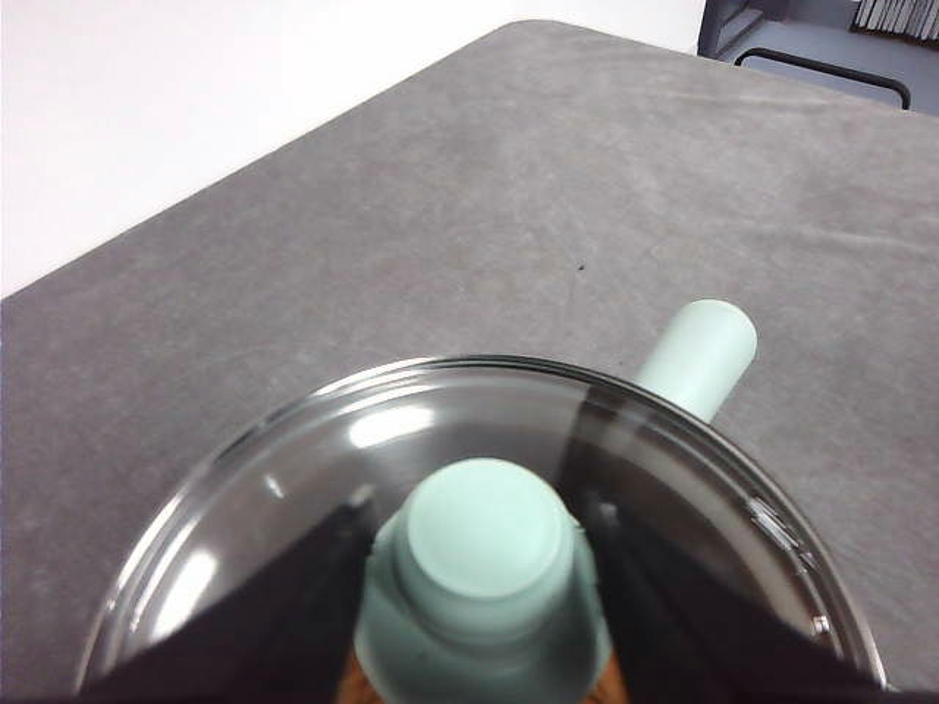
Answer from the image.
> How far in the gripper's pointing direction does the lid at (392, 424) lie beyond the fingertips? Answer in a sentence.
The lid at (392, 424) lies ahead of the gripper tips, along the gripper axis, by 6.7 cm.
> what's the side-to-side gap from the fingers to the lid at (392, 424)
Answer in a sentence.
The side-to-side move that centers the gripper on the lid at (392, 424) is 2.6 cm to the left.
